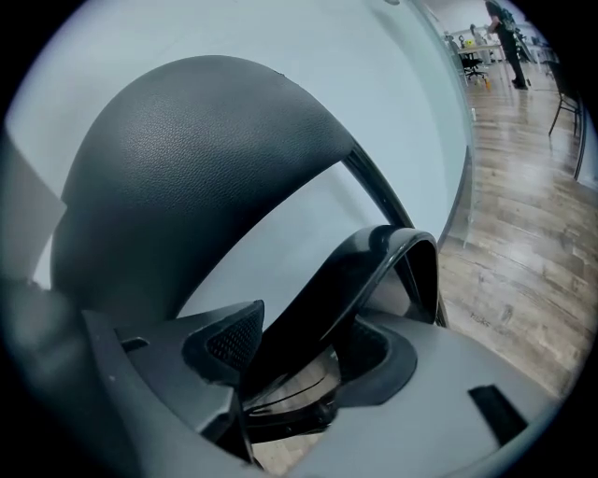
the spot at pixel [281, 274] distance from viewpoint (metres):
0.198
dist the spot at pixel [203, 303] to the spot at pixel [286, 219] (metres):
0.163
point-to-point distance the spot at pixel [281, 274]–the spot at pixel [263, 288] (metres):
0.033
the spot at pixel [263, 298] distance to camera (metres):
0.196
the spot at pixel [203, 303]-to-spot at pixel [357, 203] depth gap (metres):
0.054
